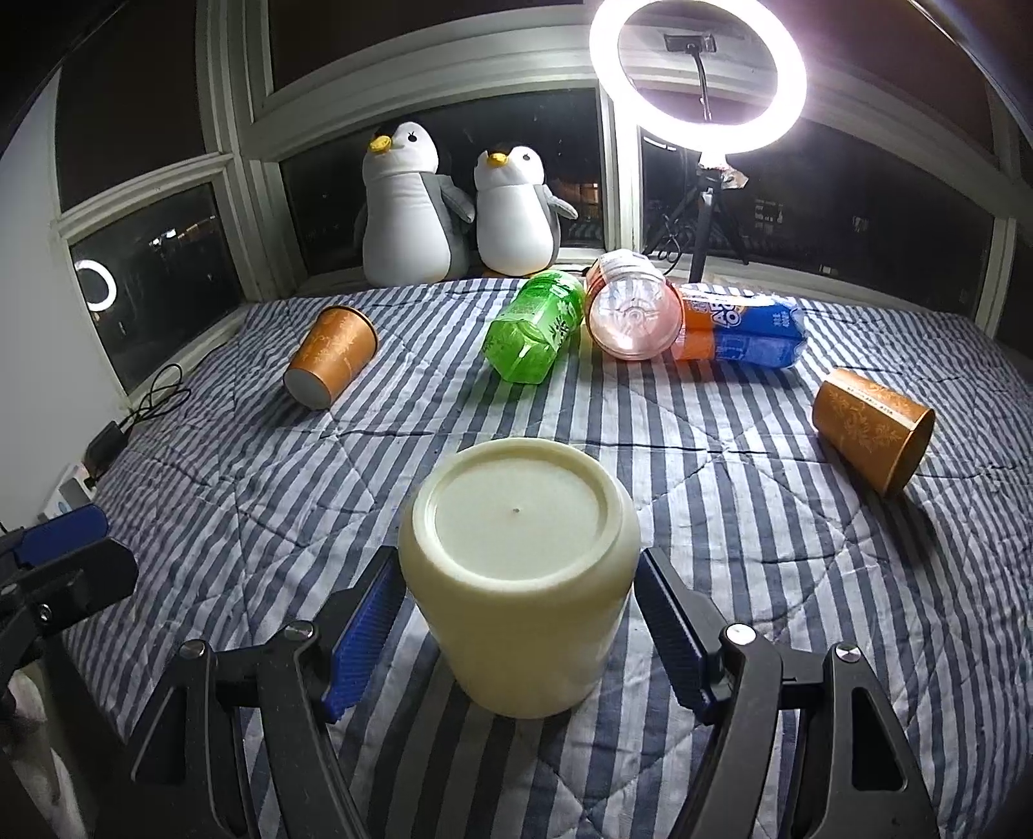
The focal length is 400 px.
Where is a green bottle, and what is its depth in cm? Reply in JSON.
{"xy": [525, 339], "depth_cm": 30.2}
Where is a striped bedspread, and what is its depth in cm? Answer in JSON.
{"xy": [249, 505], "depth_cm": 25.4}
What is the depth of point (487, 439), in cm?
28.4
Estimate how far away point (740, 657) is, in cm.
6.5
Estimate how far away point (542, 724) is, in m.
0.140
